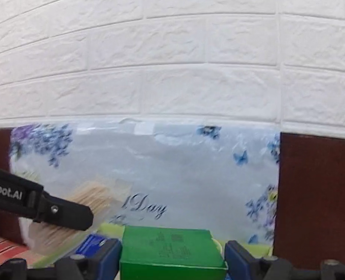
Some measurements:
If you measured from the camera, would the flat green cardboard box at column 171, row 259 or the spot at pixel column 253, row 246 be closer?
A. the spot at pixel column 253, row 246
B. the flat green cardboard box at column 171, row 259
B
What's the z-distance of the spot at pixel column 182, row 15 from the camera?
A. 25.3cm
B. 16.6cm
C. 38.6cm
C
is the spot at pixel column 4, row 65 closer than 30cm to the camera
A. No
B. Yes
A
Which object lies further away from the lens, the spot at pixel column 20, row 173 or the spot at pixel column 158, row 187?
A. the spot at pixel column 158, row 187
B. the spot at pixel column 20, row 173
B
